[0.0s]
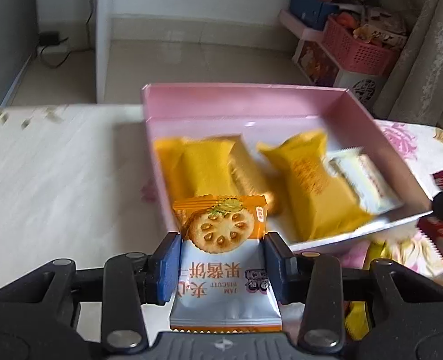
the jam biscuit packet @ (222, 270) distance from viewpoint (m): 0.134
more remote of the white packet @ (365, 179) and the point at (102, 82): point at (102, 82)
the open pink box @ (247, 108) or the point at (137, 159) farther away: open pink box @ (247, 108)
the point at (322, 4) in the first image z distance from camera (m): 0.916
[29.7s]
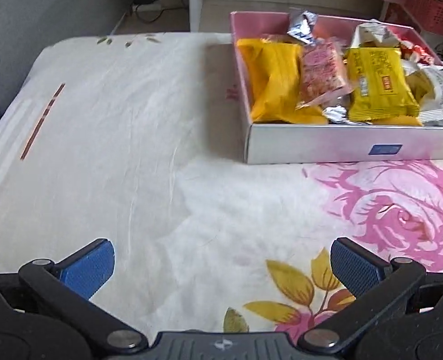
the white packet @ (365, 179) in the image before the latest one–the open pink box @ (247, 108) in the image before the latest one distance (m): 0.149
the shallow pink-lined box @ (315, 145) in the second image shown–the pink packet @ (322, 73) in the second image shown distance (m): 0.062
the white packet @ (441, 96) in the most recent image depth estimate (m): 0.264
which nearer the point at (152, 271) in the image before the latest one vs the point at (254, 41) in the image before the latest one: point at (152, 271) in the image before the latest one
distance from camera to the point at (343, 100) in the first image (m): 0.389
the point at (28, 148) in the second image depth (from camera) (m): 0.285
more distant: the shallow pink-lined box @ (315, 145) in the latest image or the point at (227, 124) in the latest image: point at (227, 124) in the latest image
